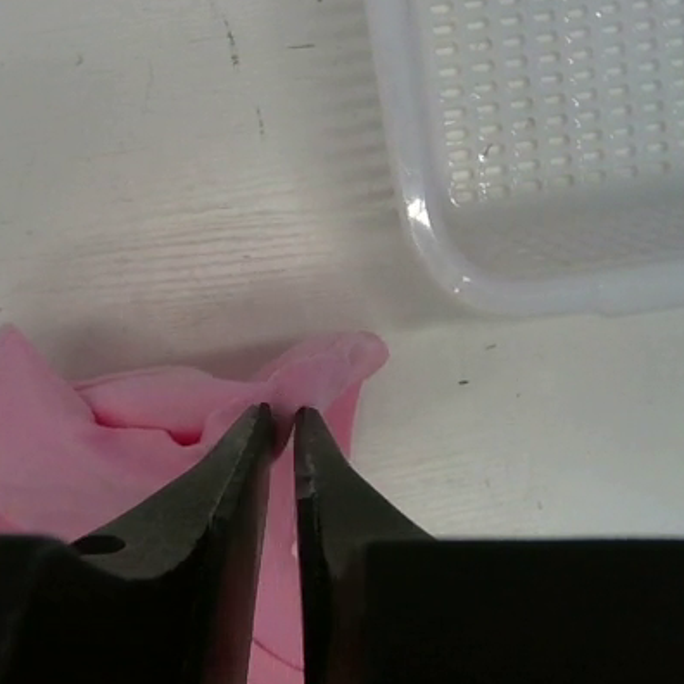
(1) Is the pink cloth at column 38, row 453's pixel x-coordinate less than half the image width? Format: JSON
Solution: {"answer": "yes"}
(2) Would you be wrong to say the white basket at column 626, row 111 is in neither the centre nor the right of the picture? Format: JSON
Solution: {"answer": "yes"}
